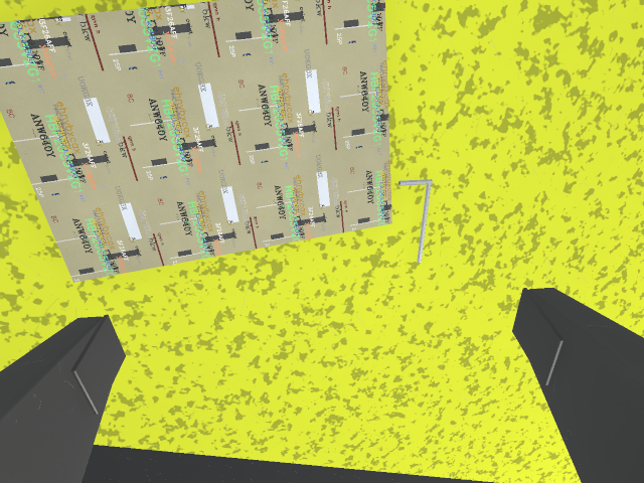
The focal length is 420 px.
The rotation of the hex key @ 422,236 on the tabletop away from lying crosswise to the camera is 89°.
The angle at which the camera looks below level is 63°.
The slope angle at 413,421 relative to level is 0°.
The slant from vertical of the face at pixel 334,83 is 90°.
